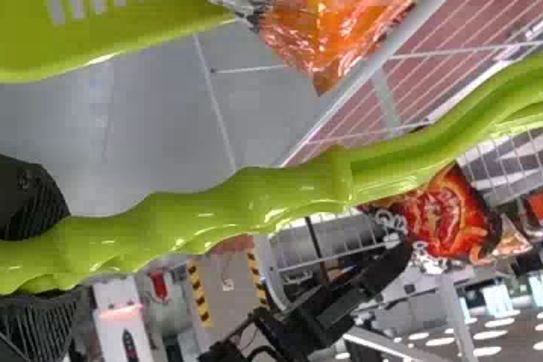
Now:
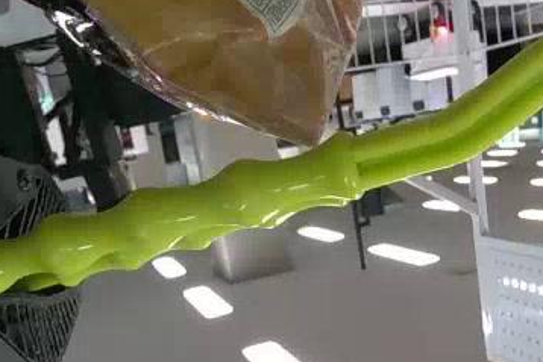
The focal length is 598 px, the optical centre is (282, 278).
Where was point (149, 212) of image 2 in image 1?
moved
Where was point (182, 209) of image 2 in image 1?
moved
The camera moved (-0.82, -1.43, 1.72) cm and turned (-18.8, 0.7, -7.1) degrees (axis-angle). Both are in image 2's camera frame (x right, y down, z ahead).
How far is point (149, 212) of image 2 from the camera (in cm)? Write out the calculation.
In image 1: it moved, so can't triangulate
Depth by eye ≈ 12.8 cm
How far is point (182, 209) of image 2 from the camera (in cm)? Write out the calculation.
In image 1: it moved, so can't triangulate
Depth by eye ≈ 12.8 cm
